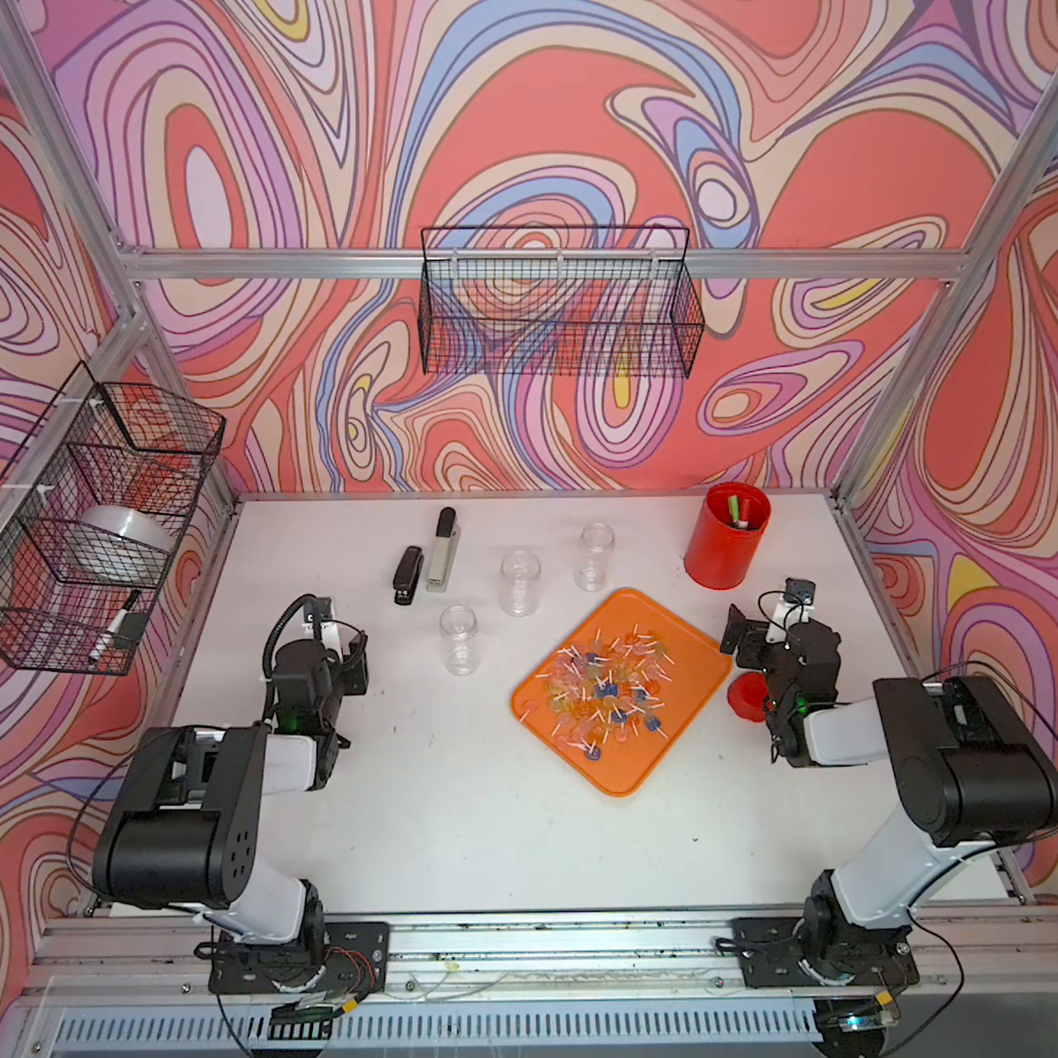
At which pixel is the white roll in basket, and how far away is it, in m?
(105, 541), 0.711 m
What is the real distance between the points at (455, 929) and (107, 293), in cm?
96.6
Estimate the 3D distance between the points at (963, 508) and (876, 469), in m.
0.252
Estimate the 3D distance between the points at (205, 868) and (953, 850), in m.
0.568
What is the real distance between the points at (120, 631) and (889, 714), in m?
0.782
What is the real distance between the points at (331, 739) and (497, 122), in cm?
77.9
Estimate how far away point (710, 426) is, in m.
1.157
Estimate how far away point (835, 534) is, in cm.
118.2
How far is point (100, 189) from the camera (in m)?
0.836
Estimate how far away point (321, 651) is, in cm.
74.9
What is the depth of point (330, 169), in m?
0.841
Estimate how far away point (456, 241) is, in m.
0.908
